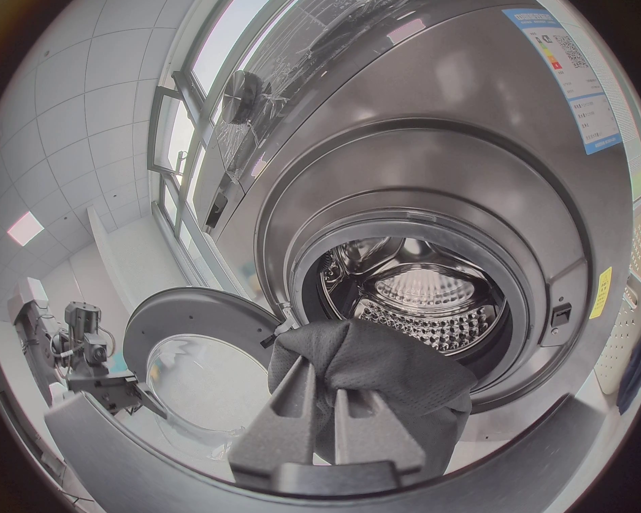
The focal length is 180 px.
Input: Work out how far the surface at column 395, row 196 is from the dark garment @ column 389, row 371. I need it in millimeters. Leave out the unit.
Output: 122
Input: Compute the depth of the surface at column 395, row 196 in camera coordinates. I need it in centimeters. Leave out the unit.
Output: 13.1
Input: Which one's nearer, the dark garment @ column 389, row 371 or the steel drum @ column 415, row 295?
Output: dark garment
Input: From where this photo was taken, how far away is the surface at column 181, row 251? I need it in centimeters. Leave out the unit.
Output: 301.4
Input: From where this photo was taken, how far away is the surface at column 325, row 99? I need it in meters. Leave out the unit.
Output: 0.108
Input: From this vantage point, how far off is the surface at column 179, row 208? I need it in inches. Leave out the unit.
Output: 89.3
